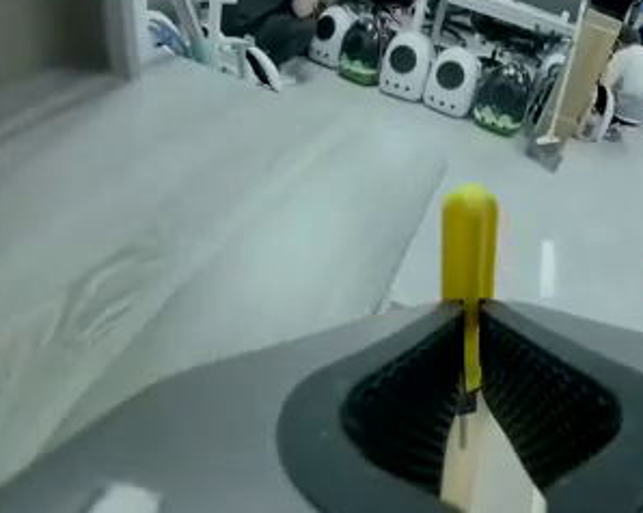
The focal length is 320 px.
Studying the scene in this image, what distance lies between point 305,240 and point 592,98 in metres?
2.004

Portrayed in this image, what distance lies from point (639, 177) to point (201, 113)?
232.6 cm

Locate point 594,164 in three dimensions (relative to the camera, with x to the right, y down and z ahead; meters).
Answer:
(1.618, -0.465, 1.439)

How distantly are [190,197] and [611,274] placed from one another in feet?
4.653

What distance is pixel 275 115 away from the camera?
28.7 cm

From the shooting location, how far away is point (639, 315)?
2.791 feet

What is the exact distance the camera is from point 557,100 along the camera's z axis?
1339 mm

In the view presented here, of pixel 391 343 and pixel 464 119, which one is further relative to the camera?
pixel 464 119

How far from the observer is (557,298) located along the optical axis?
957mm

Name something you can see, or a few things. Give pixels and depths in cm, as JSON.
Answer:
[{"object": "screwdriver", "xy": [469, 244], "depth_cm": 9.7}]

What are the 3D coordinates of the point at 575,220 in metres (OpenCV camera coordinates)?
(1.113, -0.091, 1.172)

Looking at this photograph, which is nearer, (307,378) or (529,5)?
(307,378)

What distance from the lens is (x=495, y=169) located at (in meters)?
1.421

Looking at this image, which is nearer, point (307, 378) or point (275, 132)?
point (307, 378)

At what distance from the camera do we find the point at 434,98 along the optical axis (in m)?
1.736

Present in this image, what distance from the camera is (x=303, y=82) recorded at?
76.30 inches

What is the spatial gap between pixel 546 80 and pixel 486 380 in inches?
91.29

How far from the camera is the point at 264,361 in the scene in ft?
0.292
